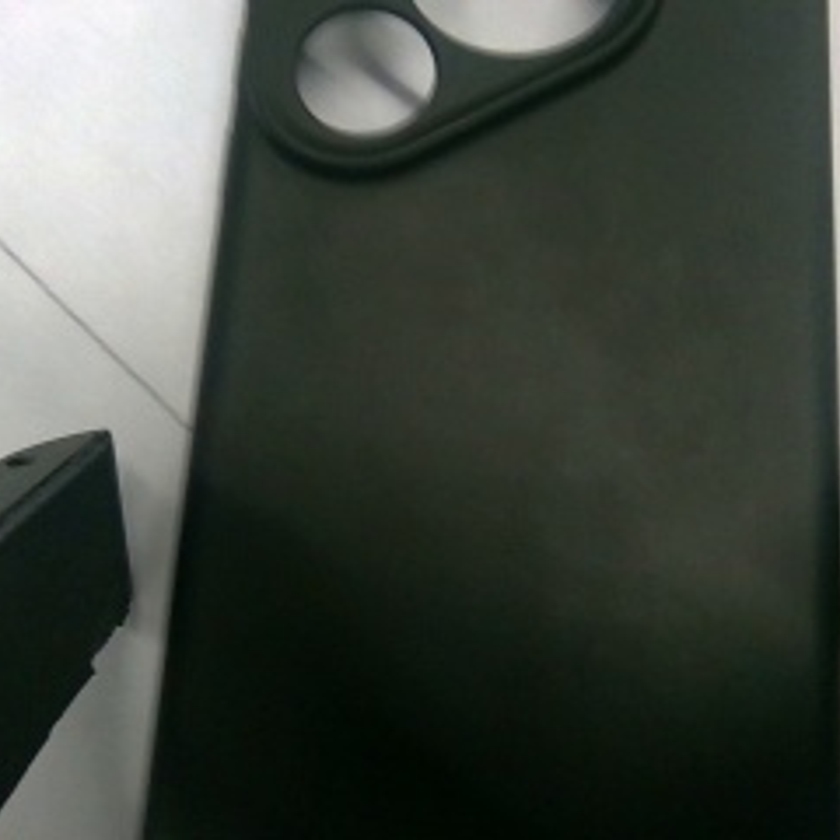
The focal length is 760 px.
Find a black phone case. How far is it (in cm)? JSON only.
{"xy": [509, 617], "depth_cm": 8.1}
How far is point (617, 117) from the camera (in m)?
0.089
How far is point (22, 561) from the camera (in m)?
0.066
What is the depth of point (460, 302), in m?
0.085
